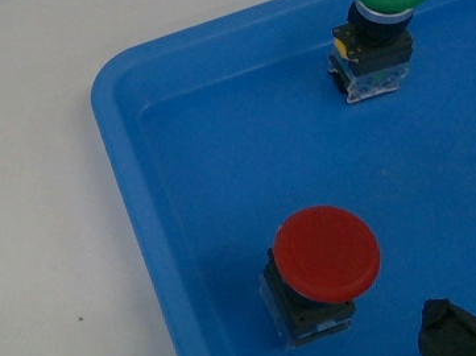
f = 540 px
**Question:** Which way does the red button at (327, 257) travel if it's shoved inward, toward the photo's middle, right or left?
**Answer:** left

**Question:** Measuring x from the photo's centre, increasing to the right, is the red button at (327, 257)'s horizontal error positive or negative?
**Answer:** positive

